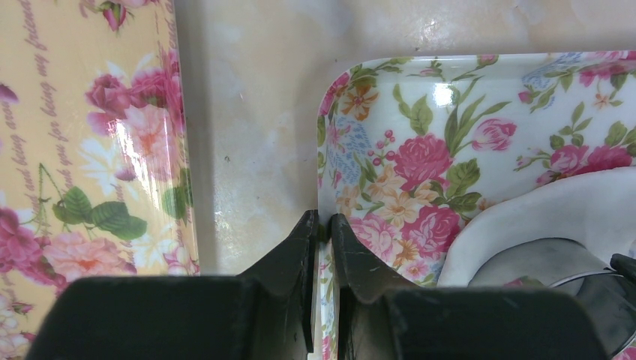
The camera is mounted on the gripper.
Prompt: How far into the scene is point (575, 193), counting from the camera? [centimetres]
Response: That's 14.9 centimetres.

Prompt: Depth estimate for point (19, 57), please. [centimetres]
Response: Roughly 11.3 centimetres from the viewpoint.

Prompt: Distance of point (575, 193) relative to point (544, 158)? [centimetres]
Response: I'd say 2.2 centimetres.

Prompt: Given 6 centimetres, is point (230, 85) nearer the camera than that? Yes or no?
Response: No

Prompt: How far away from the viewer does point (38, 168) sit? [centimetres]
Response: That's 13.0 centimetres.

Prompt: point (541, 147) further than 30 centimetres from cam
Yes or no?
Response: No

